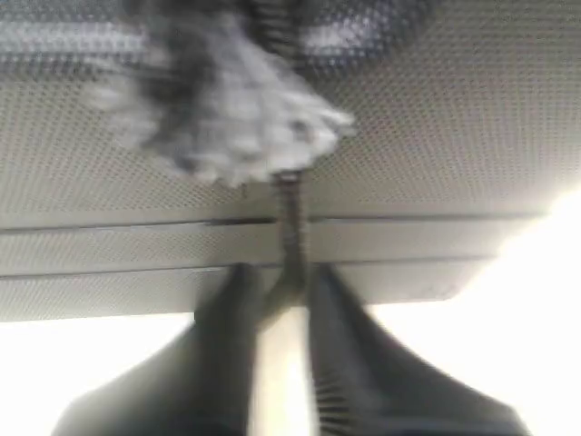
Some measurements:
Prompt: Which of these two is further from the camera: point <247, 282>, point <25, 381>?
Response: point <25, 381>

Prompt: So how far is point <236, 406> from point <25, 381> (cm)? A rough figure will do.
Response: 21

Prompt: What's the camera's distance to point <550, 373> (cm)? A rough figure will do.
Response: 23

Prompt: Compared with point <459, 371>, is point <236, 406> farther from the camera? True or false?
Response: false

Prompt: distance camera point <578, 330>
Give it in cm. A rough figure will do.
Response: 23

